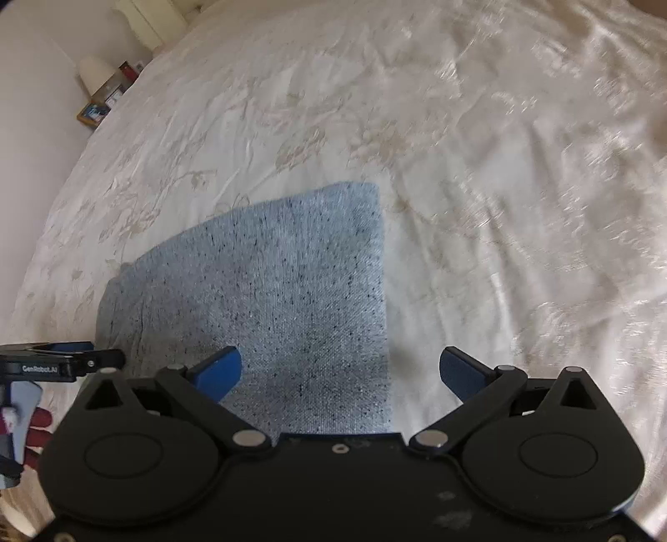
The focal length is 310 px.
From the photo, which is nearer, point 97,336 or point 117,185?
point 97,336

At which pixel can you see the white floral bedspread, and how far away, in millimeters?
[500, 167], 176 millimeters

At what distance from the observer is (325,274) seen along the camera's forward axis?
0.18m

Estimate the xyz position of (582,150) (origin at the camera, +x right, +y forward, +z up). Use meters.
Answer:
(0.175, 0.156, 0.093)

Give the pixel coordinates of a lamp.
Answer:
(98, 77)

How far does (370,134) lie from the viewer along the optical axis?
232mm

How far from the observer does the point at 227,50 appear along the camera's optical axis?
20.19 inches

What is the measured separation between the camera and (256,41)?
468 mm

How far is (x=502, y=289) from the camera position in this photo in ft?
0.47

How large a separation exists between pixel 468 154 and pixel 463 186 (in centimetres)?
3.2

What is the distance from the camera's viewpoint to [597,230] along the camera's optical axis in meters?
0.13

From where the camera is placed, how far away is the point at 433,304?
153 mm

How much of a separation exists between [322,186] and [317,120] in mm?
93

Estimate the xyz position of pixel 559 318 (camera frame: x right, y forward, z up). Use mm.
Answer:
(110, 125, -20)

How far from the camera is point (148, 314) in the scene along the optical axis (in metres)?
0.23

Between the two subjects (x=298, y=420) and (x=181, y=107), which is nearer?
(x=298, y=420)

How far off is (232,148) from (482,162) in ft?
0.82

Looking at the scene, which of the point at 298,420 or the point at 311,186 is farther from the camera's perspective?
the point at 311,186

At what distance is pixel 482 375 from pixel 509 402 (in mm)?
22
